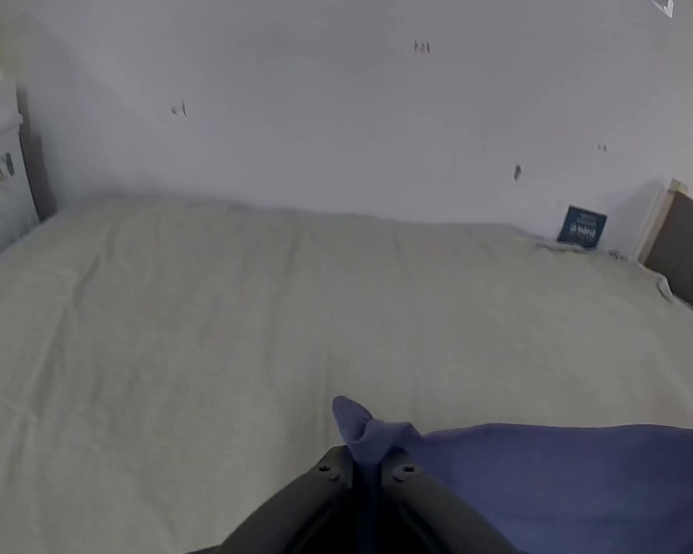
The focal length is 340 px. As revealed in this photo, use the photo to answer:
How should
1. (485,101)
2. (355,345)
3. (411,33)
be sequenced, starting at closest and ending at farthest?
(355,345) → (411,33) → (485,101)

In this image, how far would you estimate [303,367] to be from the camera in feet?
1.431

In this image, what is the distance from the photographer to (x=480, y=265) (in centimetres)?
71.5

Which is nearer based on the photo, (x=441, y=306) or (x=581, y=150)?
(x=441, y=306)

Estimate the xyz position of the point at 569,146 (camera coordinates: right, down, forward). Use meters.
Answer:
(0.648, -0.403, 0.802)

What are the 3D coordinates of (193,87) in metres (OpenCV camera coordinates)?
(-0.424, -0.526, 0.775)

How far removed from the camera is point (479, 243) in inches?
32.03

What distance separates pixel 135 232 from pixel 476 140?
90.9cm

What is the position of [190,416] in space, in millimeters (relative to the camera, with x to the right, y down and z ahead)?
(-191, 164, 353)

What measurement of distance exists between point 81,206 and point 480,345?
3.817 feet

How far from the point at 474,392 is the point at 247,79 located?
88.3 cm

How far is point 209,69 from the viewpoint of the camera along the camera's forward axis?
749mm

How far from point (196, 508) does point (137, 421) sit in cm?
13.8

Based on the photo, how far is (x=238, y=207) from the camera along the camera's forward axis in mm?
892

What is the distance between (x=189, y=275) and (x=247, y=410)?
12.77 inches

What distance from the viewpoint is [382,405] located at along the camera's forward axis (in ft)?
1.295

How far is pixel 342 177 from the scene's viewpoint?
909 mm

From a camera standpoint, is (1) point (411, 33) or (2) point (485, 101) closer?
(1) point (411, 33)

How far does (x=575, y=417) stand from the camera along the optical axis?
14.98 inches

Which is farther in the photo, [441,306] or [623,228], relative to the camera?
[623,228]

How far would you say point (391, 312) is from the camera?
550mm

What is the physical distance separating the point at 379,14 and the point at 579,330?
85.1 centimetres

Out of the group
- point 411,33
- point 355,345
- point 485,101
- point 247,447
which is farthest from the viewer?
point 485,101
